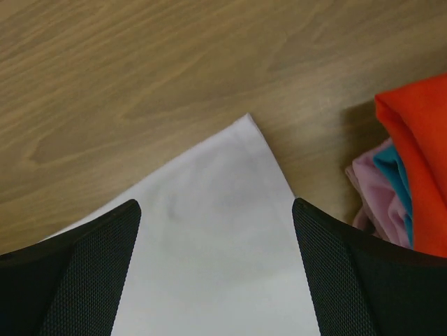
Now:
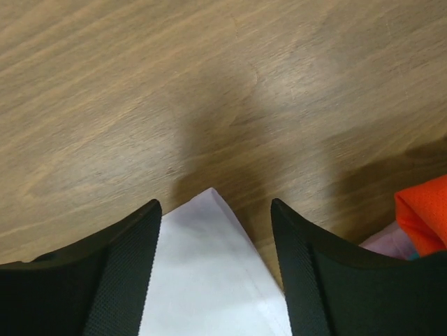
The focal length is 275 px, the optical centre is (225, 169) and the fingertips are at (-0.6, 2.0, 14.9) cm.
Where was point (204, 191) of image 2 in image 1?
[245, 117]
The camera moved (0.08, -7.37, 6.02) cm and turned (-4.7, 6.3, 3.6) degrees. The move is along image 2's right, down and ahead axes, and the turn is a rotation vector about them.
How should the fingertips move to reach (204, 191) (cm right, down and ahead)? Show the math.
Same point in image 1: (245, 117)
Lens distortion: small
With the camera's turn undone = (245, 117) rotated by (4.7, -6.3, -3.6) degrees = (211, 93)
Shift in y = 93 - 191 = -98 px
Pixels from centre = 93 - 169 = -76 px
Depth = (focal length × move down - pixels from centre × move ahead) / shift = (275 × (-7.37) - (-76) × 6.02) / (-98) = (-2026.75 - (-457.52)) / (-98) = -1569.23 / (-98) = 16.0 cm
Right of the camera = (x - centre x) × depth / focal length = (204 - 225) × 16.0 / 275 = -1.2 cm
Down from the camera = (y - centre y) × depth / focal length = (191 - 169) × 16.0 / 275 = 1.3 cm
From the fingertips = (right, down, depth) - fingertips = (-1.2, 1.3, 16.0) - (-0.6, 2.0, 14.9) = (-0.6, -0.7, 1.1) cm
Between the fingers? maybe
